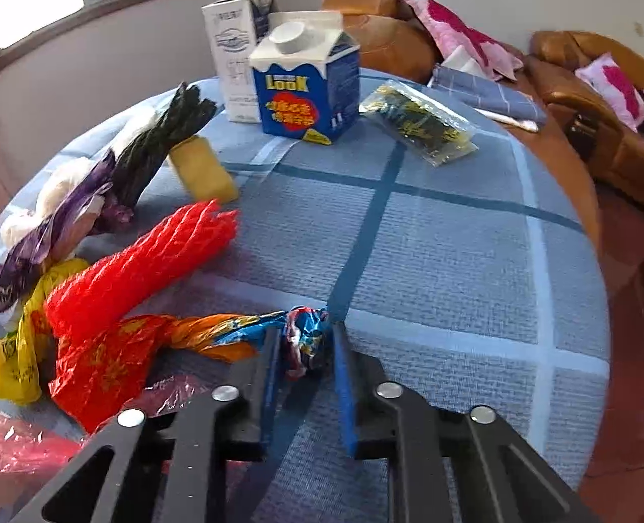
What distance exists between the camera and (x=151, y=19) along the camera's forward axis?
1.09m

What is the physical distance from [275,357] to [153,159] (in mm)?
183

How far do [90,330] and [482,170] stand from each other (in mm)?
272

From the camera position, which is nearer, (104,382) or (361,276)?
(104,382)

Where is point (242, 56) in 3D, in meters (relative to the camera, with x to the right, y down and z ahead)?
(-0.070, -0.188, 0.233)

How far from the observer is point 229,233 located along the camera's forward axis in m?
0.16

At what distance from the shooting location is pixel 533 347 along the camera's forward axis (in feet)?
0.40

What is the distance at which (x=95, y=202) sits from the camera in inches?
5.64

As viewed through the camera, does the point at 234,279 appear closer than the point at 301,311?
No

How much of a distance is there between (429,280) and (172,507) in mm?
147

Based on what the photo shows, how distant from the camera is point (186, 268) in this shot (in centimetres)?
14.8

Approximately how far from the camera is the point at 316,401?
0.397ft

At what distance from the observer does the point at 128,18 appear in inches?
37.99

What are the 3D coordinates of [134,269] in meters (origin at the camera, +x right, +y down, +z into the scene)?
(-0.090, 0.004, 0.130)

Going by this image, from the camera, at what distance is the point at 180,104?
0.19m

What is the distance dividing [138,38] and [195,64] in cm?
48.4

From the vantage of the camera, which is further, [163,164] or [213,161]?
[163,164]

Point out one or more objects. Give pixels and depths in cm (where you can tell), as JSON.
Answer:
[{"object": "blue milk carton", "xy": [306, 88], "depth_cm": 22.1}, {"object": "yellow bag", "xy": [9, 355]}, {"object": "white carton", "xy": [233, 53], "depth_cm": 23.3}, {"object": "red foam net", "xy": [140, 264]}]
